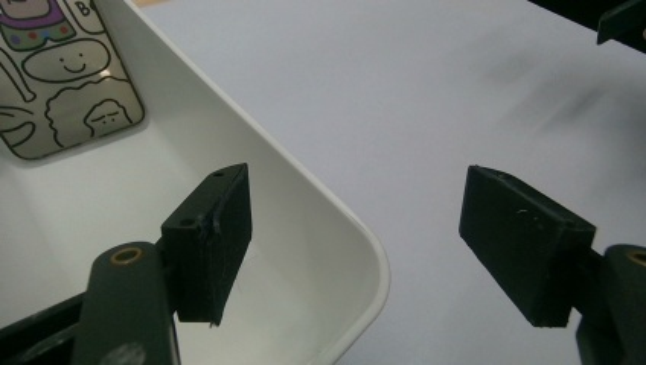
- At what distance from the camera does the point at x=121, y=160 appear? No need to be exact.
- 22cm
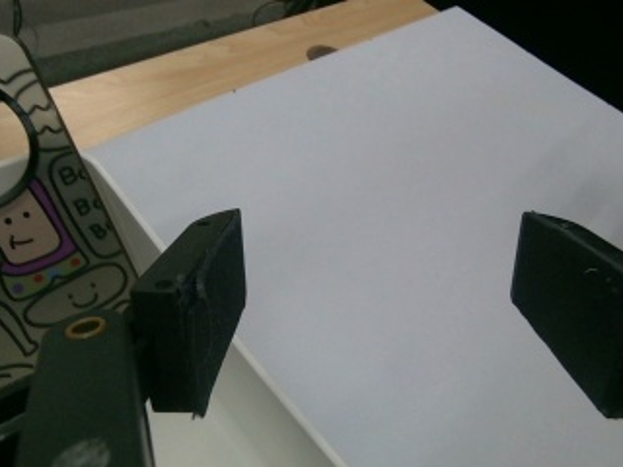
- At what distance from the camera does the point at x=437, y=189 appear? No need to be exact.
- 37cm
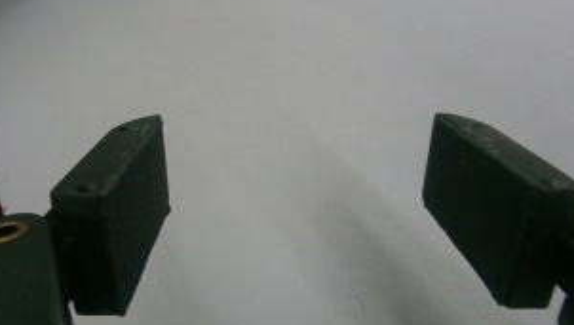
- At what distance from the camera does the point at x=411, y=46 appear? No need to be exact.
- 19cm
